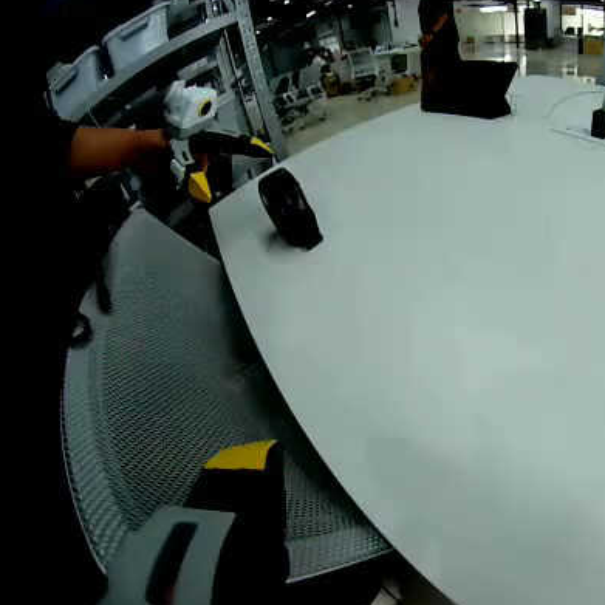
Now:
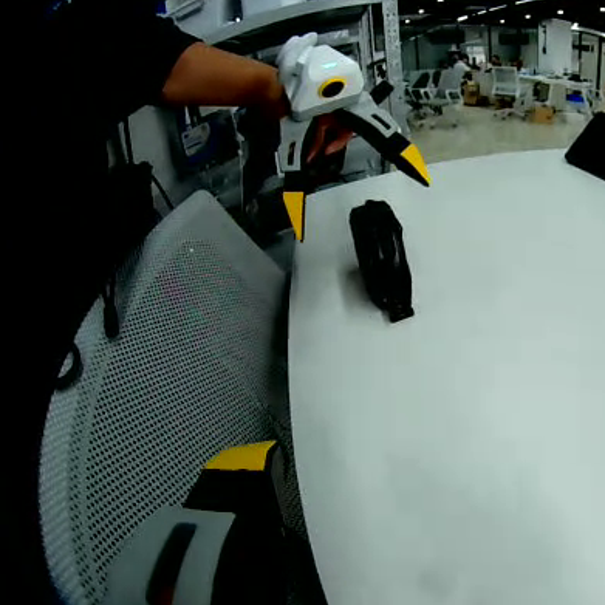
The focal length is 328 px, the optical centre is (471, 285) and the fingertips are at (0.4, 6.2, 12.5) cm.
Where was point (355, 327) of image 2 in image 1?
[279, 261]
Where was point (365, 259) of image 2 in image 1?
[276, 209]
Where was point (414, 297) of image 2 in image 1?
[320, 227]
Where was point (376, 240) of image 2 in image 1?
[282, 192]
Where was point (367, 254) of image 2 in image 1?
[277, 205]
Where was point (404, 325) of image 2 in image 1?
[317, 247]
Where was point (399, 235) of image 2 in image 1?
[299, 187]
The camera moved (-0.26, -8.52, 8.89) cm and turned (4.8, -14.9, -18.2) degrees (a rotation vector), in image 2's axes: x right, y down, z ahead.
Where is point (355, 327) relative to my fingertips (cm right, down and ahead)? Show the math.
Match in image 1: (279, 261)
Lens distortion: too large to triangulate
Depth by eye ≈ 28.9 cm
Right of the camera ≈ -10.7 cm
Down from the camera ≈ 3.9 cm
From the fingertips = (right, down, depth) - fingertips = (-10.7, 3.9, 28.9) - (0.4, 6.2, 12.5) = (-11.1, -2.3, 16.4) cm
If I closed now, would that point be between the fingertips? no
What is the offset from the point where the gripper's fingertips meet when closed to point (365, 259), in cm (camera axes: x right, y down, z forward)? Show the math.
Match in image 1: (276, 209)
Lens distortion: too large to triangulate
Depth by eye ≈ 30.1 cm
Right of the camera ≈ -10.0 cm
Down from the camera ≈ -2.5 cm
From the fingertips = (right, down, depth) - fingertips = (-10.0, -2.5, 30.1) - (0.4, 6.2, 12.5) = (-10.4, -8.7, 17.6) cm
If I closed now, would that point be between the fingertips? no
